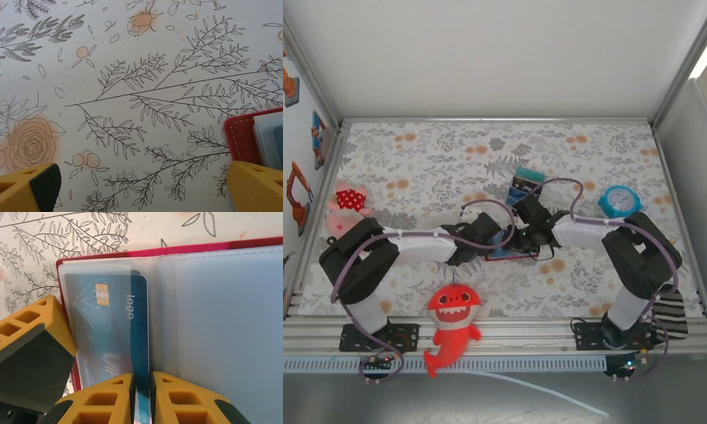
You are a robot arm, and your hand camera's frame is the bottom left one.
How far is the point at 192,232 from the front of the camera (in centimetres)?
7.2

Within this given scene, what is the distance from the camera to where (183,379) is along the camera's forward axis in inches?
3.41

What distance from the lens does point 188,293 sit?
7.3cm

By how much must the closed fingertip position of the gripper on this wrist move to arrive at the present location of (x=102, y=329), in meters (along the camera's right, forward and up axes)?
(-0.023, 0.007, 0.028)

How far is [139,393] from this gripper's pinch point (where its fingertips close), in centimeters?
0.9

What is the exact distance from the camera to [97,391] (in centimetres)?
7.1

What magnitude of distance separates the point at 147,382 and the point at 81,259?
0.08 meters

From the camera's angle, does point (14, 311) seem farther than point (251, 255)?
Yes

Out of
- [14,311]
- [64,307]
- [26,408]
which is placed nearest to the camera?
[26,408]

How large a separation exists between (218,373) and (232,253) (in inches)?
1.94

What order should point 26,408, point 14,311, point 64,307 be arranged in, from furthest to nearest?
point 14,311
point 64,307
point 26,408

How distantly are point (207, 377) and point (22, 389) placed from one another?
8.5cm

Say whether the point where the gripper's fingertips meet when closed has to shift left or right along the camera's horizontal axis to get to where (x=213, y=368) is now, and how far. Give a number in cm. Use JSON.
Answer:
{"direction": "right", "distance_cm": 3.1}

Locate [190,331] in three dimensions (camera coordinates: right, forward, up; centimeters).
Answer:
(2.2, 7.8, -0.6)

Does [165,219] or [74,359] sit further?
[74,359]

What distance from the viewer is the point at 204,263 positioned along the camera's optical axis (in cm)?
6.8

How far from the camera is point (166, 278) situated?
7.6cm

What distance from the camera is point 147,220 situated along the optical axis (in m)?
0.08

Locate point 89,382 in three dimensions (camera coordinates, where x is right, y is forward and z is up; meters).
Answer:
(-0.037, 0.121, -0.045)

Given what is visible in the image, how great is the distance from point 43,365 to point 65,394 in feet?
0.26

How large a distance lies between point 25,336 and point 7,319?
0.02 m

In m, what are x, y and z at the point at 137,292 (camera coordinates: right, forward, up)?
(-0.002, 0.083, 0.012)

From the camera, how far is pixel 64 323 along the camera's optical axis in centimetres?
10.9

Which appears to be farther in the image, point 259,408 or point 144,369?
point 144,369

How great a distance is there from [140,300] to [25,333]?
0.06 metres

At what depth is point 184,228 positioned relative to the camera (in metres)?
0.07

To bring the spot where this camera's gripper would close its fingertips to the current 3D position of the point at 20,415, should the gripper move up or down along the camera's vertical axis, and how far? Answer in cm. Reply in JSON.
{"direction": "down", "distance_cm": 1.7}
